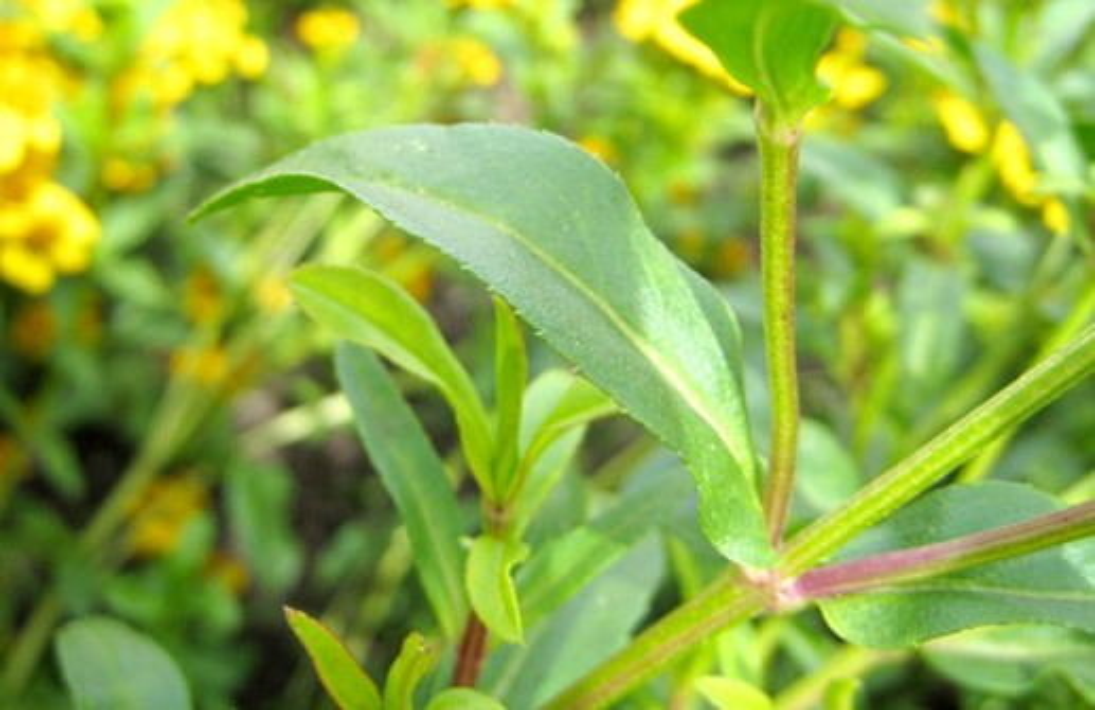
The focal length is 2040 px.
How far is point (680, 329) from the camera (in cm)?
21.1
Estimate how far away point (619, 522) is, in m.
0.24
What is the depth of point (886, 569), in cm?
20.9
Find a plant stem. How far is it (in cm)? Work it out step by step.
Pixel: (780, 310)
Edge pixels: (759, 102), (780, 539)
Size in the image = sqrt((780 - 759)^2 + (539 - 102)^2) = 438 px
Actual size ≈ 4.3 cm
Depth = focal length * actual size / size in the image = 2040 * 4.3 / 438 = 20.0 cm
